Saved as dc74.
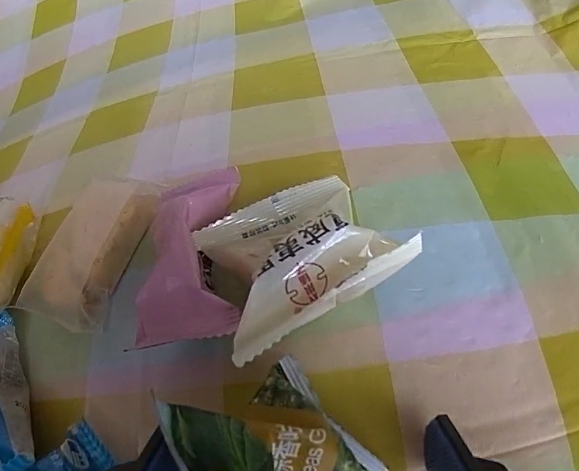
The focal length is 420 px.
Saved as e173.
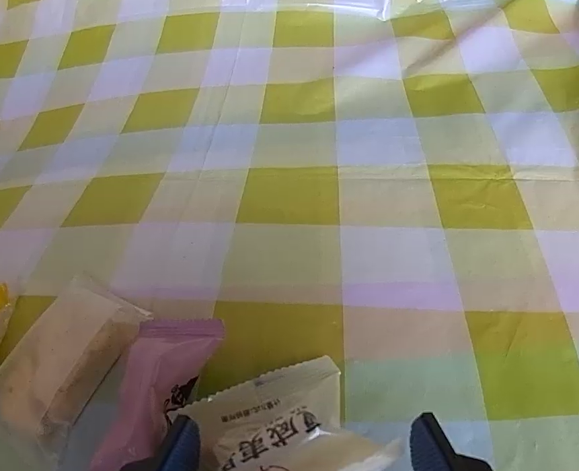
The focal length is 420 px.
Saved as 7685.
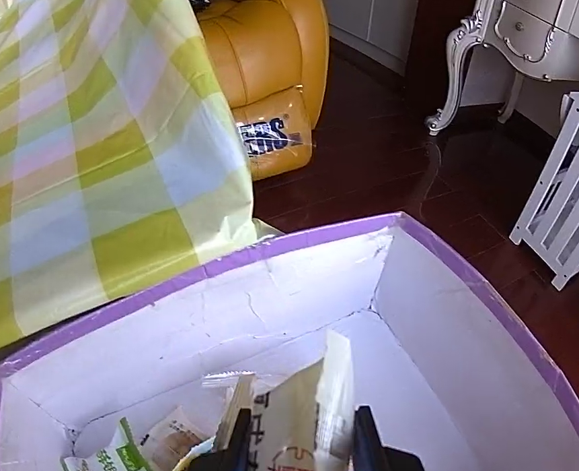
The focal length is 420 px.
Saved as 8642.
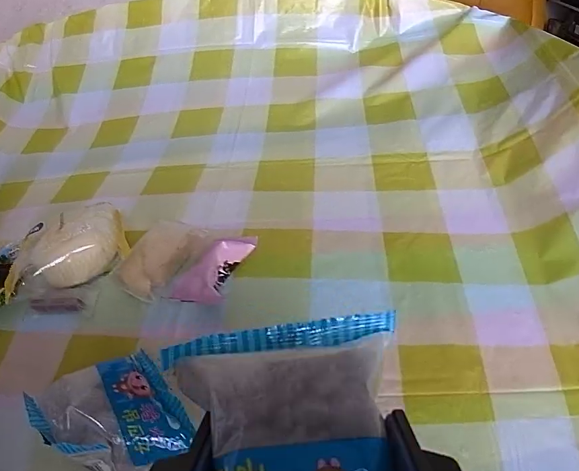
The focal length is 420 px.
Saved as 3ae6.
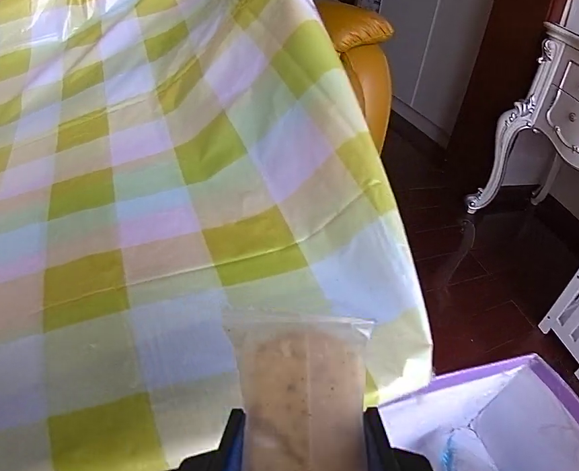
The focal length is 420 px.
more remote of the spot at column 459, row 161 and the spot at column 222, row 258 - the spot at column 459, row 161
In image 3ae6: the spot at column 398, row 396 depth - 20.7 cm
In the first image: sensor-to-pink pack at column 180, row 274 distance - 12.8 cm
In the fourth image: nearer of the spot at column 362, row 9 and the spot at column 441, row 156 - the spot at column 441, row 156
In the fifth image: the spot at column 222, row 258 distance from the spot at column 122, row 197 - 10.7 cm
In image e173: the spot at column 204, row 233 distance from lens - 21.6 cm
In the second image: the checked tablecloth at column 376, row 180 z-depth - 24.4 cm
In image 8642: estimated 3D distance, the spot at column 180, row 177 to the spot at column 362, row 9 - 34.9 cm
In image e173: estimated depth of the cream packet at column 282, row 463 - 9.0 cm
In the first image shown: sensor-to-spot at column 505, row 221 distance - 15.9 cm
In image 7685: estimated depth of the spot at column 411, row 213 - 114.9 cm
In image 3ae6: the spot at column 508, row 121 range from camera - 120.5 cm
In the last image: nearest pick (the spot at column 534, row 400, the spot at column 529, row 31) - the spot at column 534, row 400
